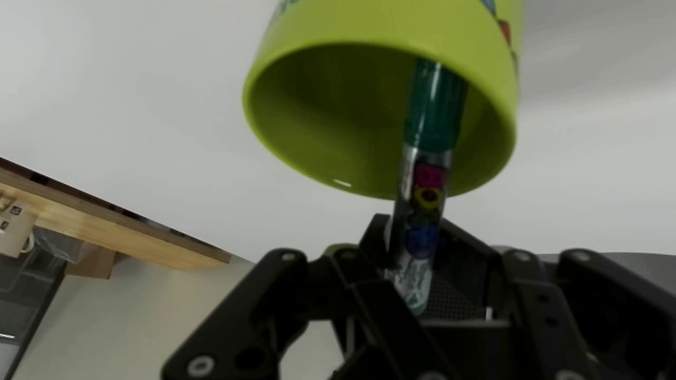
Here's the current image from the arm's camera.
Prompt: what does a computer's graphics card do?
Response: it handles drawing the images that get shown on the screen.

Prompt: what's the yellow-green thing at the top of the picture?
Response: a cup

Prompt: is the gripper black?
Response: yes, the gripper is black.

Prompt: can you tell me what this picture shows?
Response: a black robot gripper is holding a marker with a green cap at the mouth of a yellow-green cup, over a white surface.

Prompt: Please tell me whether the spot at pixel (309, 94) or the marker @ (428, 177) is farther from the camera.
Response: the spot at pixel (309, 94)

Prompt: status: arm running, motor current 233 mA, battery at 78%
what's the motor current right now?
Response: the motor current is 233 mA.

